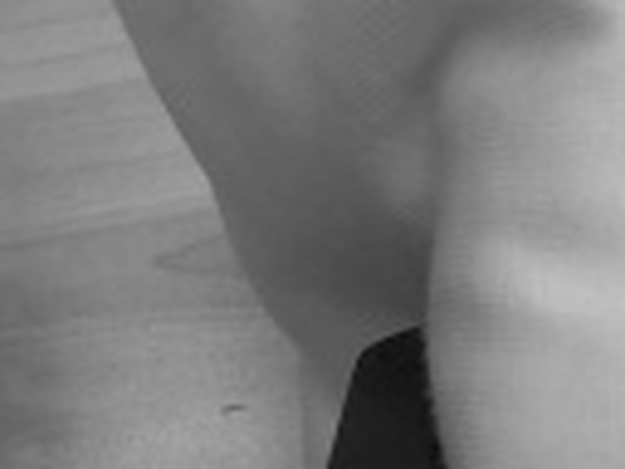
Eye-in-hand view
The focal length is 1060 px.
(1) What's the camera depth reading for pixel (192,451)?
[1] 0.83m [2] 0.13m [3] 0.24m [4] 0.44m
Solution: 3
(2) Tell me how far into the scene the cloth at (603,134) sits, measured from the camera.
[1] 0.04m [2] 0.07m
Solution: 2
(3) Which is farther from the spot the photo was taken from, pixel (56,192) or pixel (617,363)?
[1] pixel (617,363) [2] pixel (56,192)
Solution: 2
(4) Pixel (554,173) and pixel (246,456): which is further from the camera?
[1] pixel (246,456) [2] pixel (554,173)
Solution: 1
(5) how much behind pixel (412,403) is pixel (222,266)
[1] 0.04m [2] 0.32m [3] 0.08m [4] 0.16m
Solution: 4
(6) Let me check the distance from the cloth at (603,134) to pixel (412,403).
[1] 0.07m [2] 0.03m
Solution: 2
